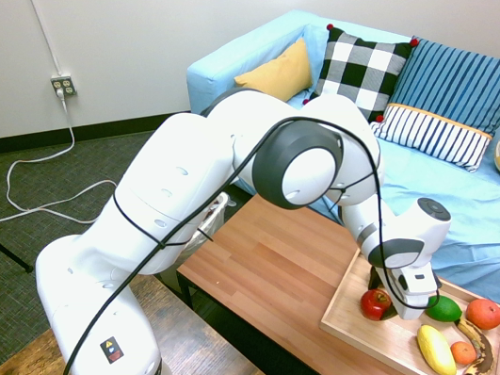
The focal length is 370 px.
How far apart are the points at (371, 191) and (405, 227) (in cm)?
20.2
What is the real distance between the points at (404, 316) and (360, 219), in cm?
24.3
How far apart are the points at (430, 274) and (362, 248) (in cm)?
16.9
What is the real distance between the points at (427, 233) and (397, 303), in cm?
20.5
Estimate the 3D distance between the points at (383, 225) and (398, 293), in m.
0.206
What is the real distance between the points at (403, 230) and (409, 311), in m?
0.201
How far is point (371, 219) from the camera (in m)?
0.728
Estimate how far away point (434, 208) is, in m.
0.697
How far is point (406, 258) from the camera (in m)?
0.706
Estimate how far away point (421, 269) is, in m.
0.773
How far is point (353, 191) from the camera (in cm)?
53.5
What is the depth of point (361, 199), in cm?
55.1
